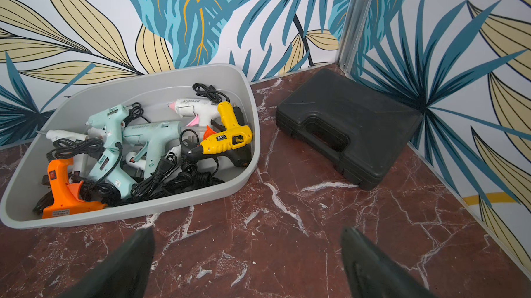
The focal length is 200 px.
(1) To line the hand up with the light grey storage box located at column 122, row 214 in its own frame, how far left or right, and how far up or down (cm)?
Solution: The sideways and vertical offset from the gripper's axis to the light grey storage box located at column 122, row 214 is 19.4 cm to the left and 16.4 cm down.
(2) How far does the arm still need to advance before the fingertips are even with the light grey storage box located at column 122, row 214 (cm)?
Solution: Depth-wise, along the approach, the light grey storage box lies in front of the fingers by 15.3 cm.
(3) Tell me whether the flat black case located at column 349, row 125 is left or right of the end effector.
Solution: Relative to my fingers, the flat black case is on my right.
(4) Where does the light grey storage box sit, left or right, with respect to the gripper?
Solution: In this image, the light grey storage box sits on the gripper's left.
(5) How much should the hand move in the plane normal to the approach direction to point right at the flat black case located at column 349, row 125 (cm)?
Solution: To center the flat black case located at column 349, row 125 on the tool axis, the gripper moves 20.0 cm to the right and 8.4 cm down.
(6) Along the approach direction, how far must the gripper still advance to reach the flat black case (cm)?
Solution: Counting only the direction the gripper points, the flat black case is ahead of the jaw tips by 28.3 cm.
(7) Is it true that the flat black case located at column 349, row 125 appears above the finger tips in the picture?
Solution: Yes.
